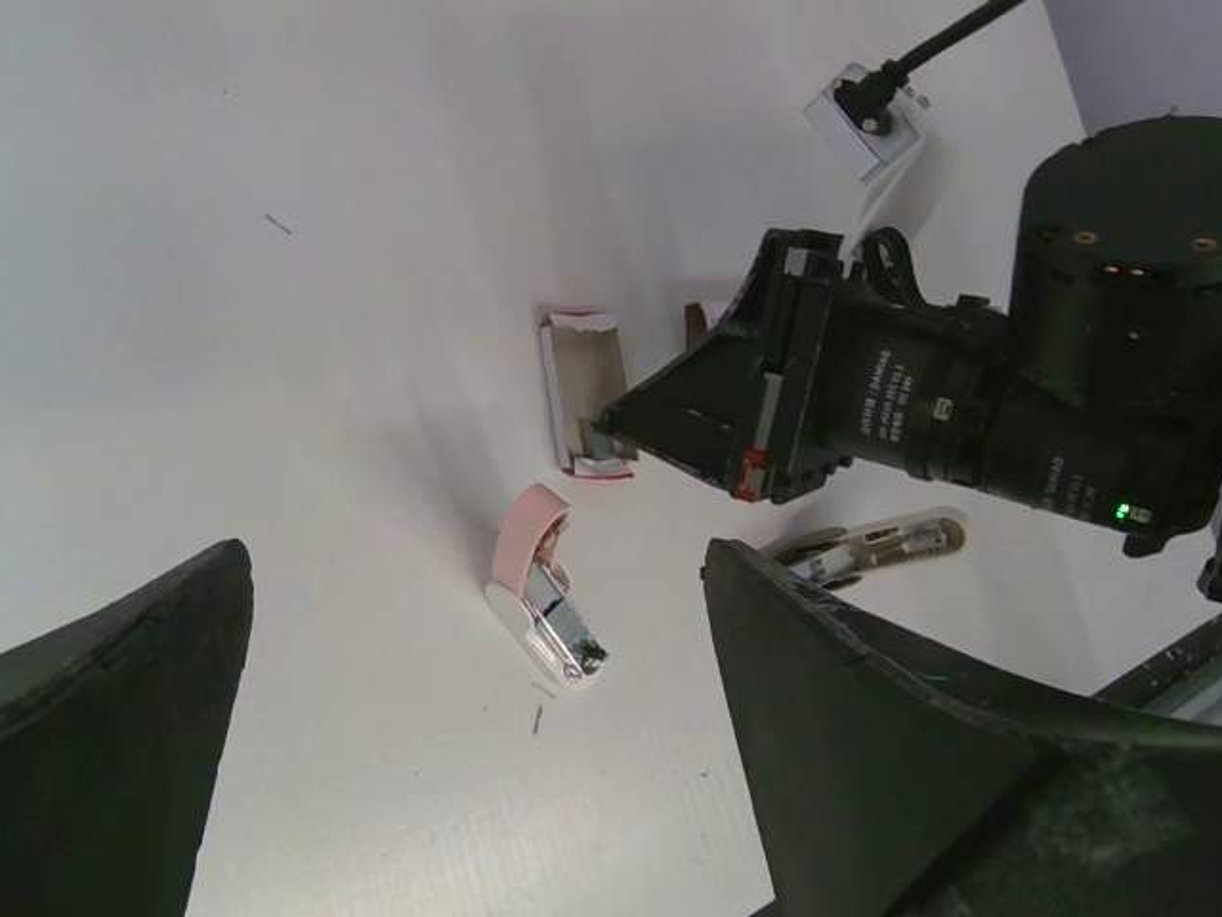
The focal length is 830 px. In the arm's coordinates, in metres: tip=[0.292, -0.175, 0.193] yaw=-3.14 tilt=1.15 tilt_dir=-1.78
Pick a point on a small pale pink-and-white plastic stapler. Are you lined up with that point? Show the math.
Small pale pink-and-white plastic stapler: pixel (526, 593)
Spot straight below the gripper: (276, 606)
Gap right in the picture ≈ 0.096 m
Gap up in the picture ≈ 0.007 m
Picture right, in the arm's axes = (cos(yaw), sin(yaw)) = (cos(-3.14), sin(-3.14)) = (-1.000, -0.002)
Picture up, in the arm's axes = (-sin(yaw), cos(yaw)) = (0.002, -1.000)
Move = gap right × picture right + gap up × picture up = 0.096 × (-1.000, -0.002) + 0.007 × (0.002, -1.000) = (-0.096, -0.007) m
Target = tip + move = (0.292, -0.175) + (-0.096, -0.007) = (0.196, -0.182) m
Distance to move = √((-0.096)² + (-0.007)²) = 0.096 m
Lined up (within 0.02 m)? 0.096 ≥ 0.02, so no
